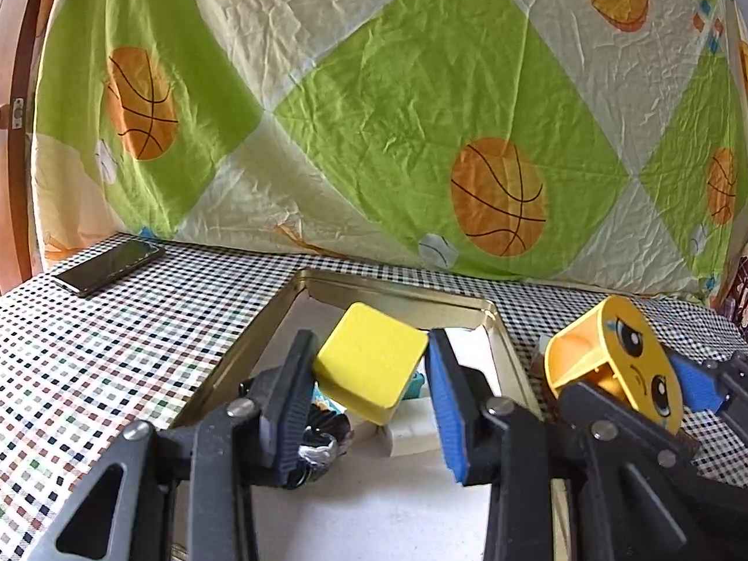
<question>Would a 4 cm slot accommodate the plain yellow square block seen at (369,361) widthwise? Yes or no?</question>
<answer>yes</answer>
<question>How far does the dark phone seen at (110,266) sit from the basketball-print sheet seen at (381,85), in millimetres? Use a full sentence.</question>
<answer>In the real scene, the basketball-print sheet seen at (381,85) and the dark phone seen at (110,266) are separated by 401 mm, point to point.</answer>
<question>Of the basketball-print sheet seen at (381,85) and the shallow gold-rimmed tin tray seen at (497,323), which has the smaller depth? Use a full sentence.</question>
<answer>In the depth comparison of the basketball-print sheet seen at (381,85) and the shallow gold-rimmed tin tray seen at (497,323), the closer one is the shallow gold-rimmed tin tray.</answer>
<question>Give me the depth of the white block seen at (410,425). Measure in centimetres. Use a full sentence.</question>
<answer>The distance from the camera to the white block seen at (410,425) is 19.7 cm.</answer>
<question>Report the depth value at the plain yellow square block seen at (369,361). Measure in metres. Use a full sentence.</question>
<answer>The plain yellow square block seen at (369,361) is at a depth of 0.105 m.</answer>
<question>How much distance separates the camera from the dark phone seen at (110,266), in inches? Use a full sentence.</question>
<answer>Seen from the camera, the dark phone seen at (110,266) lies at a depth of 13.9 in.</answer>
